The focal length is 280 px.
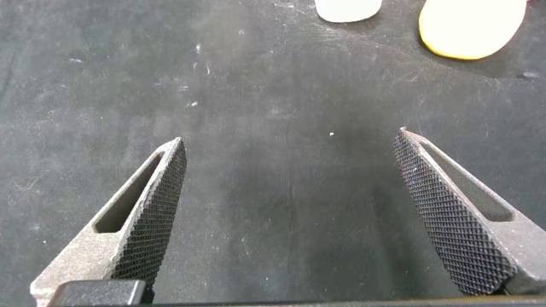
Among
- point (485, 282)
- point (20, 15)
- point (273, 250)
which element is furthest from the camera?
point (20, 15)

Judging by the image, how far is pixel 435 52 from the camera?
242mm

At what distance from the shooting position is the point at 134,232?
0.078m

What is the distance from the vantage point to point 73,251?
0.071m

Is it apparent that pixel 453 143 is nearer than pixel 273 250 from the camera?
No

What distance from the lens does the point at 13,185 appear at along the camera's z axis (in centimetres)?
20.0

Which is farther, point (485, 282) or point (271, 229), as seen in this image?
point (271, 229)

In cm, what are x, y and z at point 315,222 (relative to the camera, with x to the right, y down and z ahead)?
(3.3, 4.8, 19.0)

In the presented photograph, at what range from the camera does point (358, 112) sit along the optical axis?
22.1 cm

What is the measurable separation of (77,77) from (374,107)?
0.822 ft

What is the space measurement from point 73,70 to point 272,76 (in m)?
0.172

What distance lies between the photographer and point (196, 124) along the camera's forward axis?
217 mm

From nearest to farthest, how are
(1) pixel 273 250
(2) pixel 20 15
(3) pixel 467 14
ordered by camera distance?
(1) pixel 273 250 → (3) pixel 467 14 → (2) pixel 20 15

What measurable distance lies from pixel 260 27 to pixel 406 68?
13.5cm

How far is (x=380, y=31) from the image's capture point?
253mm

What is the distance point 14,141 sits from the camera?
21.2 cm

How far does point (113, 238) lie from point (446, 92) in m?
0.255

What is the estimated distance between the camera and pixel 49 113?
8.66 inches

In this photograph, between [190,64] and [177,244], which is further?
[190,64]

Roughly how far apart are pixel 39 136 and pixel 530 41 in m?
0.427

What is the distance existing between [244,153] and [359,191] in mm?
88

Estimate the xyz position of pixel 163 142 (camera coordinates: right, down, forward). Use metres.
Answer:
(-0.081, -0.007, 0.212)

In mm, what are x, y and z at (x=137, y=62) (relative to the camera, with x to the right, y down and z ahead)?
(-113, -78, 239)
